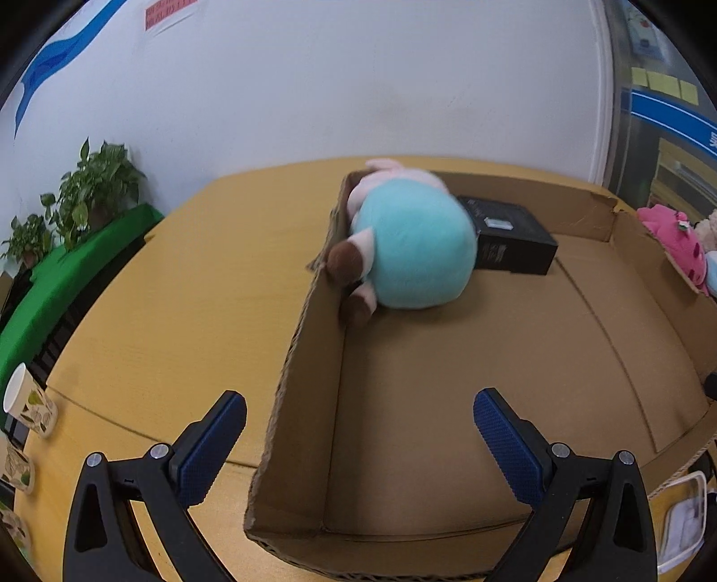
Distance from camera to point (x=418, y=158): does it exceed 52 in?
no

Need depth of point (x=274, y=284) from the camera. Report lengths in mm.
274

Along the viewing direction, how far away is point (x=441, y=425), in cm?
15.5

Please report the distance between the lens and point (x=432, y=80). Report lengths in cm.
52.8

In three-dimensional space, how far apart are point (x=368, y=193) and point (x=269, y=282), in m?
0.143

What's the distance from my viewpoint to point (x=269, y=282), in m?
0.278

